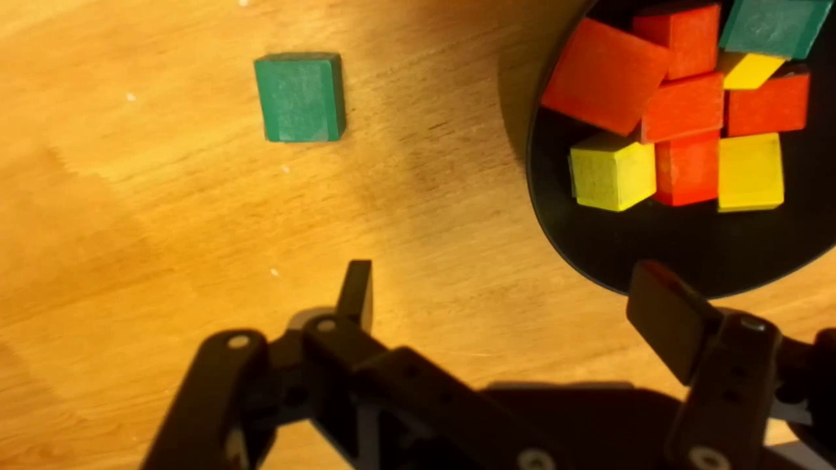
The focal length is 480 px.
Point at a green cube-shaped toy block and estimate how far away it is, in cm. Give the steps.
Position in the image: (297, 76)
Edge pixels: (296, 53), (304, 141)
Apparent size = sqrt((304 - 296)^2 + (141 - 53)^2) = 88 px
True size ≈ 4.2 cm
Depth = focal length * true size / apparent size = 480 * 4.2 / 88 = 22.9 cm
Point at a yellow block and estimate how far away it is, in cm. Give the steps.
Position in the image: (750, 154)
Edge pixels: (748, 136), (752, 210)
Apparent size = sqrt((752 - 748)^2 + (210 - 136)^2) = 74 px
True size ≈ 3.9 cm
Depth = focal length * true size / apparent size = 480 * 3.9 / 74 = 25.3 cm
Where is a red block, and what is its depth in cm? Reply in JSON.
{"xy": [610, 69], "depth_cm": 21.3}
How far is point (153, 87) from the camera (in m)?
0.260
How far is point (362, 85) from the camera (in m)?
0.260
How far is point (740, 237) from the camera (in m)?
0.261
